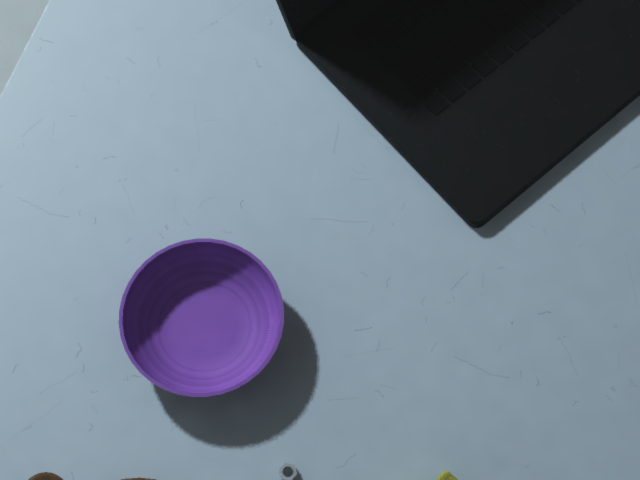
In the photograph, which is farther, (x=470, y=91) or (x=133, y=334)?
(x=470, y=91)

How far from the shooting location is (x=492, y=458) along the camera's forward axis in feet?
3.422

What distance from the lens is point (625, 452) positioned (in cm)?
104.5

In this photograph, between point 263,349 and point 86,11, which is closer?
point 263,349

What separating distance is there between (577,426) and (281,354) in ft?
0.801

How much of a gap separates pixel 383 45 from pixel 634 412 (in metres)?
0.379

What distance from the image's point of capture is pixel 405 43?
1.155 meters

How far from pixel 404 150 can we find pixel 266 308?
0.183 metres

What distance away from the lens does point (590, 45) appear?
115.6cm

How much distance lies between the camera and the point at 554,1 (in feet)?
3.837

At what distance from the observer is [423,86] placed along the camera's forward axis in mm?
1140

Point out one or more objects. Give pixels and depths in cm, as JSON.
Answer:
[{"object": "bowl", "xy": [201, 317], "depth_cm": 107.8}]

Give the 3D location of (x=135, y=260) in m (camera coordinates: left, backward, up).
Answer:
(0.154, -1.099, -0.017)

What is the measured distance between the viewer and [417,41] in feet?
3.794

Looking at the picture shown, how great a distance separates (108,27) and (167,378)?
332 millimetres

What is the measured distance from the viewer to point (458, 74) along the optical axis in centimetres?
114.4

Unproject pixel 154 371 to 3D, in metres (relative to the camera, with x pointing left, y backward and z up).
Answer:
(0.132, -1.047, -0.105)
